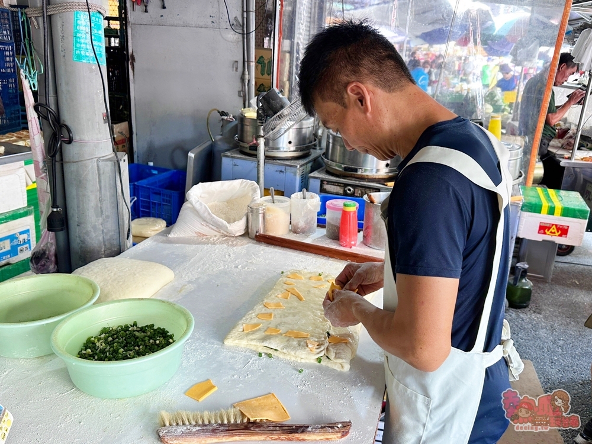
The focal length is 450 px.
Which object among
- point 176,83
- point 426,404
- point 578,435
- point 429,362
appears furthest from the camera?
point 176,83

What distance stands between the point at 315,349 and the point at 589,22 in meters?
4.92

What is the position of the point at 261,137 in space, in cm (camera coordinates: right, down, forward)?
(-19, -46, 246)

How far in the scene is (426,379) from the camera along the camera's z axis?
45.6 inches

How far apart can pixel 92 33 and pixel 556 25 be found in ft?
10.9

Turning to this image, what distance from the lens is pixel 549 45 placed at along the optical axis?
351 cm

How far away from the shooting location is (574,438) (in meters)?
2.40

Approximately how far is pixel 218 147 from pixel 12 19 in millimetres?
1737

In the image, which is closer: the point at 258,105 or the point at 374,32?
the point at 374,32

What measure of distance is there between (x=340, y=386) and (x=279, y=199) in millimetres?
1286

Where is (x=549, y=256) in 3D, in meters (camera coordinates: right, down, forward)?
(2.26, 0.30, 4.03)

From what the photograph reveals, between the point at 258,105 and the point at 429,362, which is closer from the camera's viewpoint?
the point at 429,362

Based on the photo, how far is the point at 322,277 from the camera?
192cm

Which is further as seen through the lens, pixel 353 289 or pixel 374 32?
pixel 353 289

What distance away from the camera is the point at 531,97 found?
12.0ft

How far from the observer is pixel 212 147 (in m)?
4.23

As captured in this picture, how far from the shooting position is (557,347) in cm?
313

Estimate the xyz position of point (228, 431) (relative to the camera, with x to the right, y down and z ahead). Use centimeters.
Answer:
(-16, 50, 108)

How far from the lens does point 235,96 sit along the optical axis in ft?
15.5

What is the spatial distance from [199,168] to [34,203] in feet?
4.39

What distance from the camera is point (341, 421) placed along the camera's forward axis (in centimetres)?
113

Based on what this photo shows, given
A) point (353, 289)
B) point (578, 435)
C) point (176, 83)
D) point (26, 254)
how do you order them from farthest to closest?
1. point (176, 83)
2. point (26, 254)
3. point (578, 435)
4. point (353, 289)

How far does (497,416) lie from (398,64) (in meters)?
1.00
